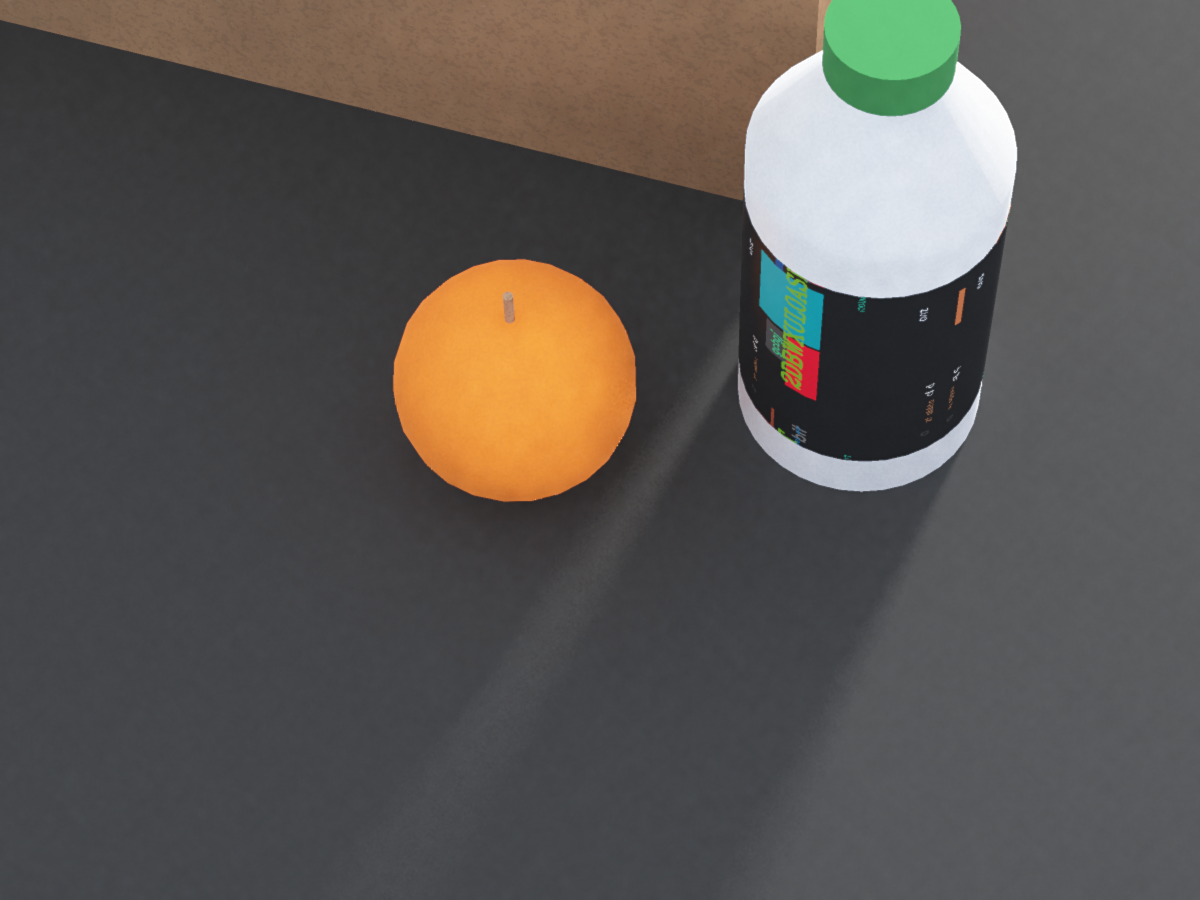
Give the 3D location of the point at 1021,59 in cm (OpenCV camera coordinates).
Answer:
(11.8, -10.9, 85.4)

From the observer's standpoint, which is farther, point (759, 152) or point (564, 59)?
point (564, 59)

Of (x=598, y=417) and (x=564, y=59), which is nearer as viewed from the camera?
(x=598, y=417)

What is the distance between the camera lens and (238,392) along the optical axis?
80.3cm

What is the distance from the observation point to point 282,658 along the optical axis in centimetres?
76.2

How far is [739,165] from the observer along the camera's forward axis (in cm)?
81.8

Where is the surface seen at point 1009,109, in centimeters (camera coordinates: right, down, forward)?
(11.3, -9.4, 84.5)

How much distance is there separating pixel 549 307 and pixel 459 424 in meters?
0.036

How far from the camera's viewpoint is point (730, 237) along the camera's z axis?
0.825 metres

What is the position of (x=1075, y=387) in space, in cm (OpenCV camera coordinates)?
(12.4, -1.6, 79.8)

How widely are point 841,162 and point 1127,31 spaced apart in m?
0.203

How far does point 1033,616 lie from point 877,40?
0.168 metres

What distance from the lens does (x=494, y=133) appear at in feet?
2.759

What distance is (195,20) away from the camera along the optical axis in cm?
84.0

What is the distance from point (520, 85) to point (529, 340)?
0.340ft

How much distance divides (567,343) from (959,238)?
10.4 centimetres

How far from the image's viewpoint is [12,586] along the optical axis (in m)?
0.775

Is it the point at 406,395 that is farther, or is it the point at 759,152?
the point at 406,395

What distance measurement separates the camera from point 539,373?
2.431 ft

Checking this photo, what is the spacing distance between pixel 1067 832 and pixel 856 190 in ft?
0.545

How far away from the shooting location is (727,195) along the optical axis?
831 millimetres
